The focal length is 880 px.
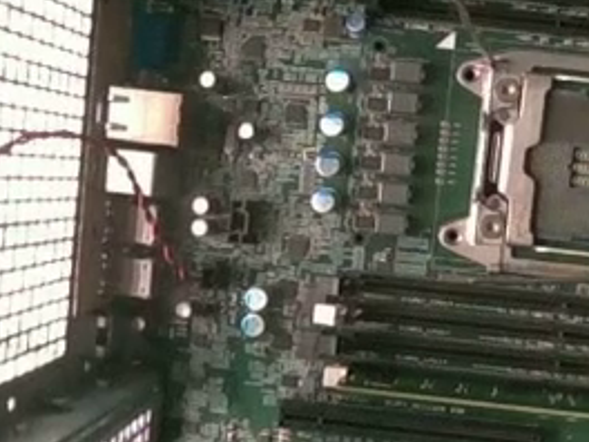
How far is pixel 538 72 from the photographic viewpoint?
11.37 inches

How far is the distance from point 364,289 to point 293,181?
0.045 meters

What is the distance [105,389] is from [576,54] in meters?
0.191

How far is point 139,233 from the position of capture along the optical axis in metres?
0.306

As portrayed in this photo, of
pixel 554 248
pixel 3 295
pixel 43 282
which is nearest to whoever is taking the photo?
pixel 3 295

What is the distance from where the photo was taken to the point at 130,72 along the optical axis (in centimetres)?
30.6

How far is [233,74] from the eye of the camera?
31.3 cm

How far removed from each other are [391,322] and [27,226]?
0.122m

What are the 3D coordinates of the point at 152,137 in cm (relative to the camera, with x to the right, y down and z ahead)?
(-4.4, -2.6, 28.8)

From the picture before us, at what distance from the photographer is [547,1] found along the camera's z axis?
290 millimetres

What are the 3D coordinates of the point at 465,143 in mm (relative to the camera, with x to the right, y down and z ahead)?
(59, -27, 299)

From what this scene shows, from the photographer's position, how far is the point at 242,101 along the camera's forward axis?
1.025ft

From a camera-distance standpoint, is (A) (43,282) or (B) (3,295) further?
(A) (43,282)

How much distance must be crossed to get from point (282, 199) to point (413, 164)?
1.88 inches

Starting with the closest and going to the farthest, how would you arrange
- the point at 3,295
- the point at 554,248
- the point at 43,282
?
the point at 3,295 → the point at 43,282 → the point at 554,248

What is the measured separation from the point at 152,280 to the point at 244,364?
0.044 metres

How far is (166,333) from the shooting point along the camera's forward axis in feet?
1.055

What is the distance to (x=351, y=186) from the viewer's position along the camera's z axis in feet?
1.006

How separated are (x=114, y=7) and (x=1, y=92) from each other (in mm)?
71

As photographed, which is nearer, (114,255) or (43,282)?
(43,282)

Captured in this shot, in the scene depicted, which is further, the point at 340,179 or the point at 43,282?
the point at 340,179

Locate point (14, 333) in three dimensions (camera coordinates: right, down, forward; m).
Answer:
(-0.076, 0.031, 0.255)

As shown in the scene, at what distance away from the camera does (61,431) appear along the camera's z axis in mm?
251
